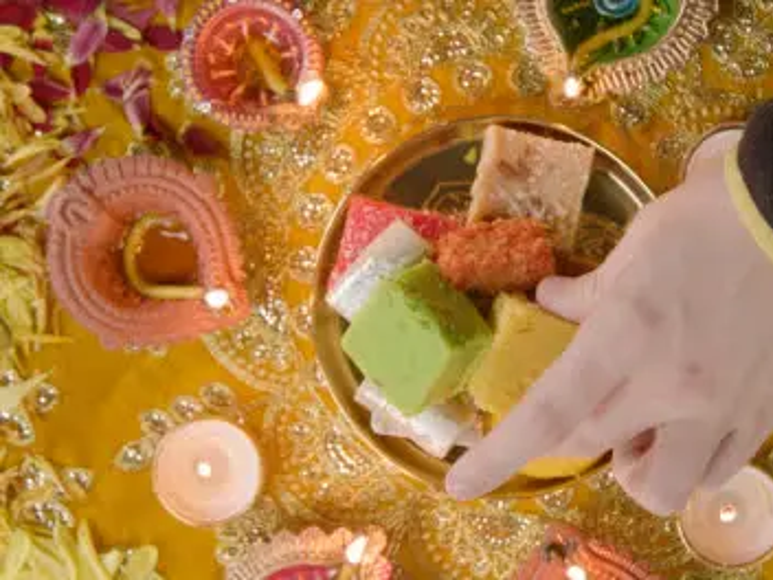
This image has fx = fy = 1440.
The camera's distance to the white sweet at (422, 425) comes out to four hundred seventy-two millimetres.
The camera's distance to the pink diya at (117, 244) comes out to four hundred ninety-eight millimetres.
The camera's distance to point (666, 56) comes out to five hundred millimetres.
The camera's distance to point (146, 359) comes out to five hundred thirteen millimetres.
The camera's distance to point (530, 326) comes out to four hundred thirty-eight millimetres.
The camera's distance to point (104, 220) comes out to four hundred ninety millimetres.
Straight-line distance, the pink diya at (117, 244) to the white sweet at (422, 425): one hundred twenty-five millimetres.
